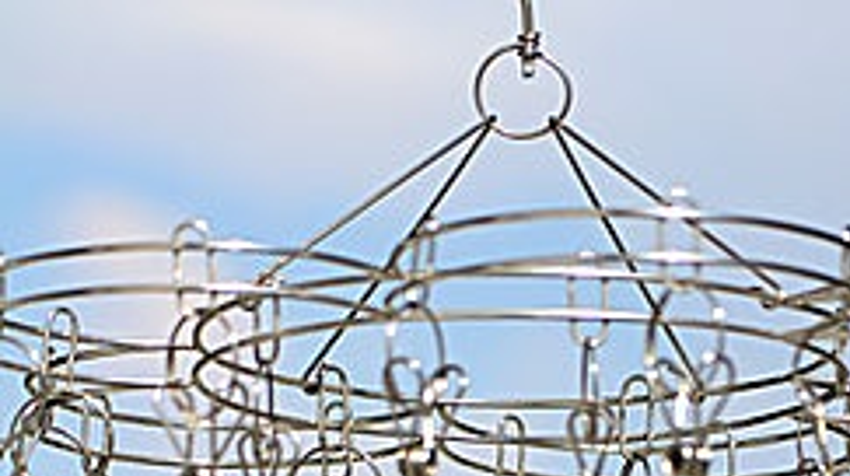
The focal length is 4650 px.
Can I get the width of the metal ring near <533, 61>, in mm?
~31 mm

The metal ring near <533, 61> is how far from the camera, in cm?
~145 cm

